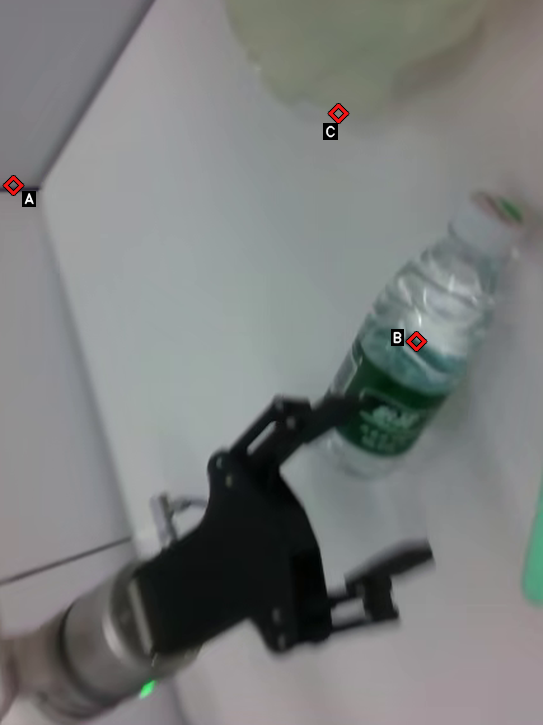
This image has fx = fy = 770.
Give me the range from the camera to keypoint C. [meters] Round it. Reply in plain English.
That's 0.48 m.
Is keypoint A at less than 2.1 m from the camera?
Yes.
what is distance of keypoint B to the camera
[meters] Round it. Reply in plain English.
It's about 0.39 m away.
